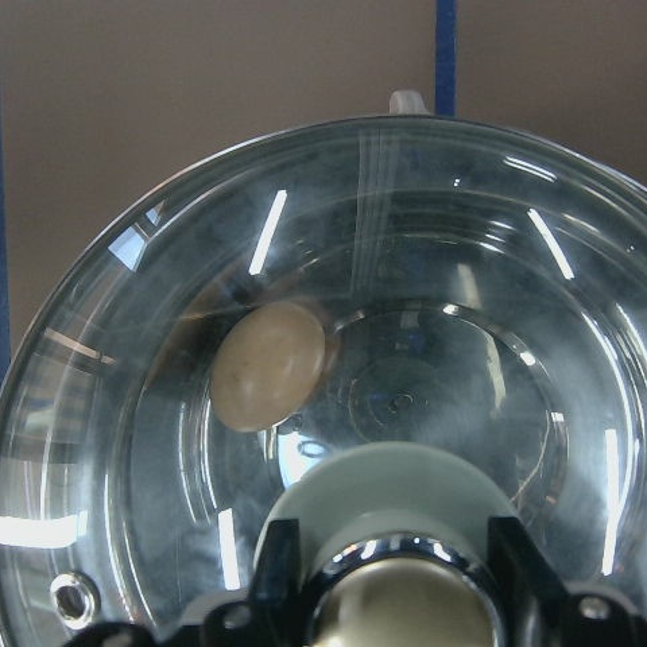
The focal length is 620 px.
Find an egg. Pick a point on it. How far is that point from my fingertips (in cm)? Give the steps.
Where the fingertips would meet: pixel (394, 553), depth: about 16.0 cm
Egg: pixel (267, 367), depth: about 26.0 cm
Forward = object depth - fingertip depth = 26.0 - 16.0 = 10.0 cm
Right of the fingertips: about -4.6 cm
Down from the fingertips: about -4.0 cm
Distance = sqrt(forward^2 + right^2 + down^2) = sqrt(10.0^2 + (-4.6)^2 + (-4.0)^2) = 11.7 cm
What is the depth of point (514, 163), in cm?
19.8
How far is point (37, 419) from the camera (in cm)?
19.5
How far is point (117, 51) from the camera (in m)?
0.323
